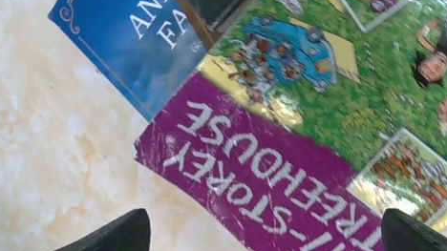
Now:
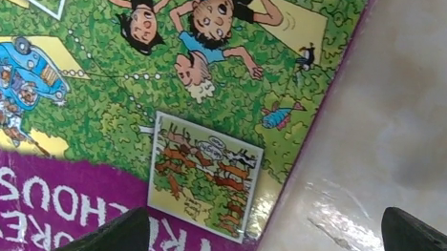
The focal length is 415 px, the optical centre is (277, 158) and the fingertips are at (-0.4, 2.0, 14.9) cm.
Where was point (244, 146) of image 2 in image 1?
out of view
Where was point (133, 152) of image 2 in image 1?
[360, 147]
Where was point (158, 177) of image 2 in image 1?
[369, 173]
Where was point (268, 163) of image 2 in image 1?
out of view
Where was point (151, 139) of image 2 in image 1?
[383, 144]
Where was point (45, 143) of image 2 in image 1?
[280, 112]
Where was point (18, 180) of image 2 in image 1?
[230, 131]
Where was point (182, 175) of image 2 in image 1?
[393, 178]
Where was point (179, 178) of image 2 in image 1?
[388, 179]
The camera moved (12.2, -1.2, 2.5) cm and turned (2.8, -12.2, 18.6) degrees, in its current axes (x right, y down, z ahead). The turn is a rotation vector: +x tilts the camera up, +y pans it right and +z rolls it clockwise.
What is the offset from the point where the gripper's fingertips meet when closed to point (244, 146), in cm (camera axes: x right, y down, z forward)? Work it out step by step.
Match in image 1: out of view, so can't triangulate
Depth ~ 13.0 cm
Right of the camera = (x - centre x) * depth / focal length = (244 - 277) * 13.0 / 415 = -1.0 cm
Down from the camera = (y - centre y) * depth / focal length = (146 - 158) * 13.0 / 415 = -0.4 cm
Offset = (right, down, depth) - fingertips = (-1.0, -0.4, 13.0) - (-0.4, 2.0, 14.9) = (-0.6, -2.4, -1.9) cm
If I closed now, would that point be between the fingertips? no
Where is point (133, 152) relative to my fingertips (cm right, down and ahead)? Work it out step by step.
Match in image 1: (360, 147)
Lens distortion: small
Corrected for the turn = (360, 147) rotated by (-2.8, 12.2, -18.6) degrees = (450, 124)
Shift in x = 450 - 133 = 317 px
Pixels from centre = 450 - 277 = 173 px
Depth = (focal length * move right - pixels from centre * move ahead) / shift = (415 * 12.2 - 173 * 2.5) / 317 = (5063 - 432.5) / 317 = 4630.5 / 317 = 14.6 cm
Right of the camera = (x - centre x) * depth / focal length = (133 - 277) * 14.6 / 415 = -5.1 cm
Down from the camera = (y - centre y) * depth / focal length = (152 - 158) * 14.6 / 415 = -0.2 cm
Offset = (right, down, depth) - fingertips = (-5.1, -0.2, 14.6) - (-0.4, 2.0, 14.9) = (-4.7, -2.2, -0.3) cm
If I closed now, would that point be between the fingertips? no
